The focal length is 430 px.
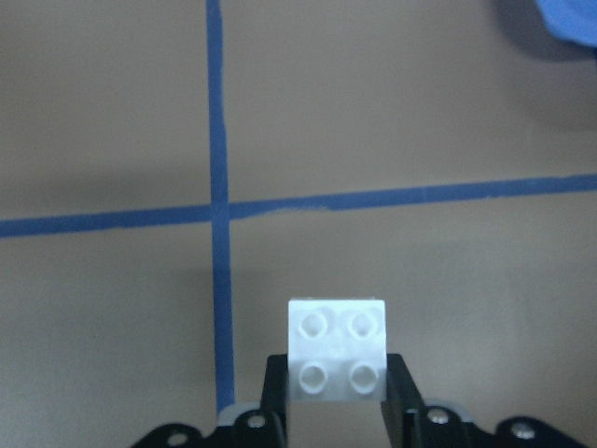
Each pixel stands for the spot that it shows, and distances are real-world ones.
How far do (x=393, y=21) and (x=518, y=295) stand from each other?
0.595 ft

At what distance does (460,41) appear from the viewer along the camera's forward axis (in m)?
0.269

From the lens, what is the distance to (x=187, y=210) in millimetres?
247

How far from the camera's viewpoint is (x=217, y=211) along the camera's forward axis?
0.247 m

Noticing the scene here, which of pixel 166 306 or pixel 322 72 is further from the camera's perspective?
pixel 322 72

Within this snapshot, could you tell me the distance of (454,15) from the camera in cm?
27.2

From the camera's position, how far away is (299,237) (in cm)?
24.5

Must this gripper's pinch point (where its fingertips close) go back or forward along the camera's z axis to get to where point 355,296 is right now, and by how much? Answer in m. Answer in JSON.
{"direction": "forward", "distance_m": 0.080}

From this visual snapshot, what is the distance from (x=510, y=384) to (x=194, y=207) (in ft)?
0.653

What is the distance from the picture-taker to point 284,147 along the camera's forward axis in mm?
255

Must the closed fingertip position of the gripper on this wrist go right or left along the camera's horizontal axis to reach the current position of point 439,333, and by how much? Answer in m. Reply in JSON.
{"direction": "right", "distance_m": 0.064}

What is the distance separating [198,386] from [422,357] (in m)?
0.121

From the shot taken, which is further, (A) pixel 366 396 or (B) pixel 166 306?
(B) pixel 166 306

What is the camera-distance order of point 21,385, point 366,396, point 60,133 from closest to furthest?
point 366,396 → point 21,385 → point 60,133

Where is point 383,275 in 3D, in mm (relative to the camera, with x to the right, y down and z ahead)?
(46, 28, 242)

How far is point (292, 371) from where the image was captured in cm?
14.1

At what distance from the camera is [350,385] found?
0.140 metres

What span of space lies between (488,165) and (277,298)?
0.477 ft

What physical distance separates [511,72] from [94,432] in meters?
0.314

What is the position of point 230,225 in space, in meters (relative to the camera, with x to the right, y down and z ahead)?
(-0.040, 0.000, 0.246)

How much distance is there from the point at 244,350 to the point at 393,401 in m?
0.117

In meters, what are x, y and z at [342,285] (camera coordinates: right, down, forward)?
(0.023, 0.033, 0.241)

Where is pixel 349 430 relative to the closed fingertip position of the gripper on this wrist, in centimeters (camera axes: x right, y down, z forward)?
(1.3, 5.0, 6.7)

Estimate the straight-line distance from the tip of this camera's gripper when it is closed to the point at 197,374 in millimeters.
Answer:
100

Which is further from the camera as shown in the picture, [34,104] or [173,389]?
[34,104]

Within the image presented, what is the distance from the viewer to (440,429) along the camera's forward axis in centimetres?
10.7

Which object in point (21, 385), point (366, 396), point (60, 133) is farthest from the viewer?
point (60, 133)
